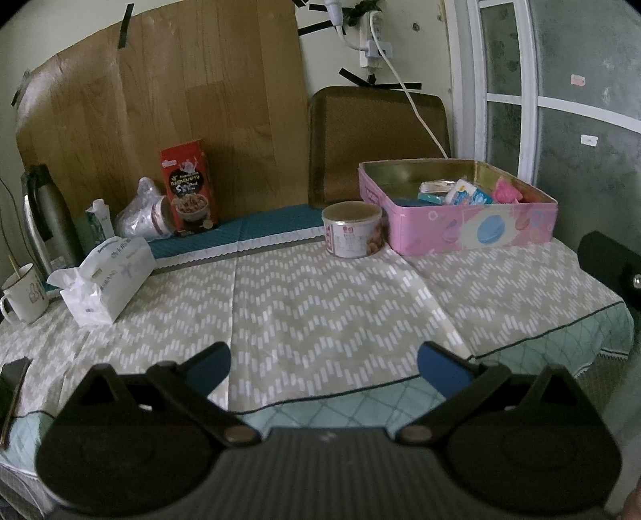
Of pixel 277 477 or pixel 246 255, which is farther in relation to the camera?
pixel 246 255

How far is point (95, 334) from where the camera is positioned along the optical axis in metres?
0.30

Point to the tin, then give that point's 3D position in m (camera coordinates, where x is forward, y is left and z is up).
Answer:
(469, 232), at (0.382, -0.198, 0.058)

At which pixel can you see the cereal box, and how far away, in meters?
(189, 187), 0.516 meters

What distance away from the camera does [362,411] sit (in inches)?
8.49

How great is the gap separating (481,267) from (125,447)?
1.317ft

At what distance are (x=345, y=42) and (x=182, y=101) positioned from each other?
1.205 feet

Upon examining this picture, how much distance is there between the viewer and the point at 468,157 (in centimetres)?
72.6

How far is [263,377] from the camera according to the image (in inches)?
9.75

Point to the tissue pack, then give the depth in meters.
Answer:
(108, 280), 0.318 meters

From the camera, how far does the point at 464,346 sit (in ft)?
0.82

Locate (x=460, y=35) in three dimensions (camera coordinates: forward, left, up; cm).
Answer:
(52.9, -34.8, 62.6)

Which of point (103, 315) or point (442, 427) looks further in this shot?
point (103, 315)

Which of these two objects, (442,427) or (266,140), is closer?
(442,427)

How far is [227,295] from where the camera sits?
35.5cm

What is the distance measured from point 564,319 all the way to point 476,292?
0.387 ft

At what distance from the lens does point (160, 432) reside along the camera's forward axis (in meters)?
0.05

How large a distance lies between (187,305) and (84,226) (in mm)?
408

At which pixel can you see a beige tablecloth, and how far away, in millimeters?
[341, 304], 325 millimeters

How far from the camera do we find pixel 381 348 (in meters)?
0.27

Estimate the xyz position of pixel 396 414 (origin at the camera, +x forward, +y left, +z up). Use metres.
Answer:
(0.211, -0.054, -0.110)
